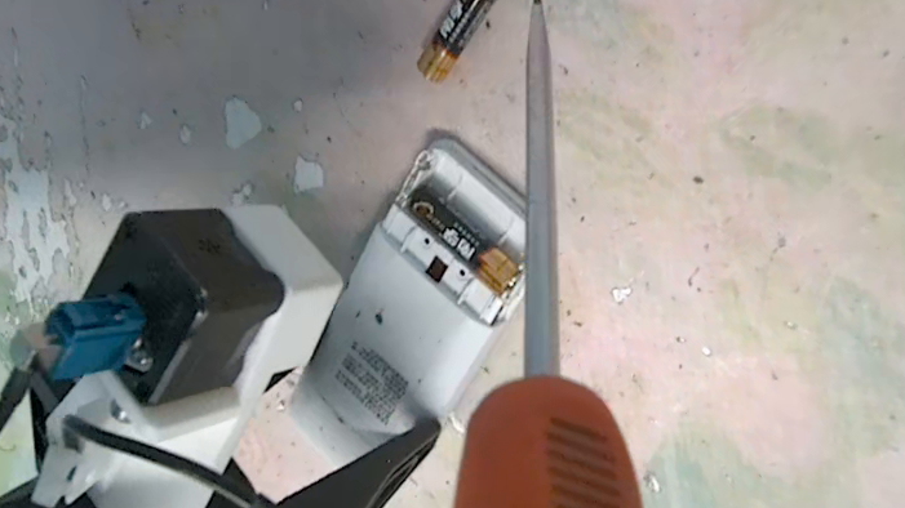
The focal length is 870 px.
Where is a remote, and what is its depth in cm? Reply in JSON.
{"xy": [409, 310], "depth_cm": 30.6}
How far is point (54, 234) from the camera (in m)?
0.413
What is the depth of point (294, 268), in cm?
20.8
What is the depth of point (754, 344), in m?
0.264
